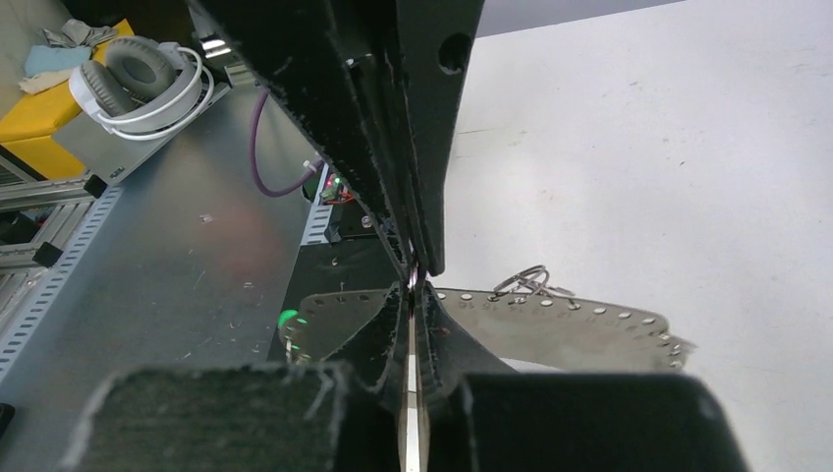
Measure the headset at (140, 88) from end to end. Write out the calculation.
True span ≈ 18.3 cm
Endpoints: (97, 121), (192, 50)
Span in the image = √((192 - 97)² + (121 - 50)²) = 119 px
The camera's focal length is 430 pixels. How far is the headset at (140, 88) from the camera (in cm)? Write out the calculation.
Depth = focal length × true span / span in the image = 430 × 18.3 / 119 = 66.1 cm
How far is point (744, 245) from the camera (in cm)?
35.1
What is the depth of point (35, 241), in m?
0.609
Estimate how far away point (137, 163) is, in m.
0.623
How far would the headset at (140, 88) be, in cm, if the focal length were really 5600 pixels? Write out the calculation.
Depth = focal length × true span / span in the image = 5600 × 18.3 / 119 = 861.2 cm
